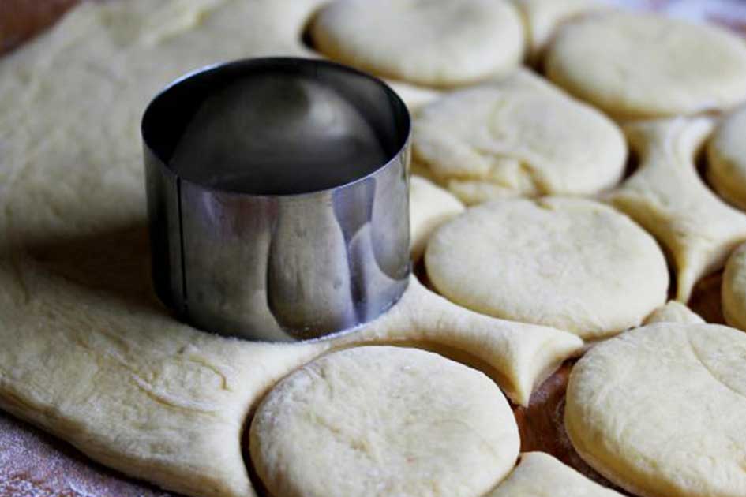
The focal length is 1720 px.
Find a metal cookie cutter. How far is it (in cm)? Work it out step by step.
Pixel: (278, 198)
Opposite edges: (256, 60), (298, 338)
Apparent span = sqrt((298 - 256)^2 + (338 - 60)^2) = 281 px
Real span: about 8.1 cm
Distance = focal length * real span / apparent span = 1720 * 8.1 / 281 = 49.6 cm
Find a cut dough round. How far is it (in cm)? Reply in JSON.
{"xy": [695, 416], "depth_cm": 46.8}
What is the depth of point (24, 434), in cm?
47.9
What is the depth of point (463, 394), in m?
0.471
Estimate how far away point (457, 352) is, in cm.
50.2
